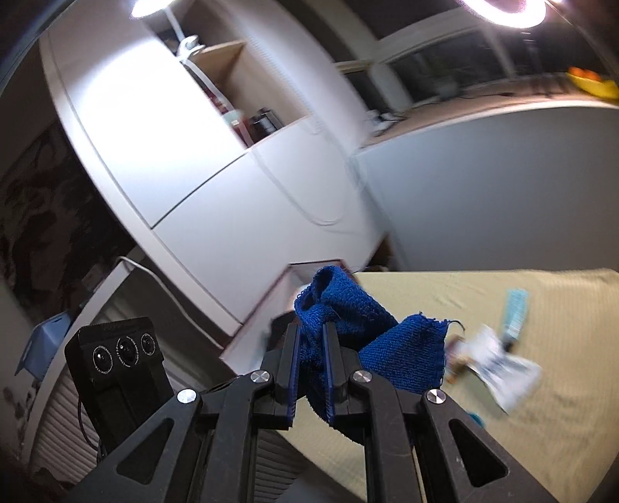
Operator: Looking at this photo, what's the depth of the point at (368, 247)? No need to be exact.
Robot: I'd estimate 82 cm.
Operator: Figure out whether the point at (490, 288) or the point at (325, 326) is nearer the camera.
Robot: It looks like the point at (325, 326) is nearer.
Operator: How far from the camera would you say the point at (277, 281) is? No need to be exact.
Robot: The depth is 59 cm.
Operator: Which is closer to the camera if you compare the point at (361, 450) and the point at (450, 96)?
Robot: Closer: the point at (361, 450)
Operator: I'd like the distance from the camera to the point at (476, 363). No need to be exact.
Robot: Its depth is about 23 cm.
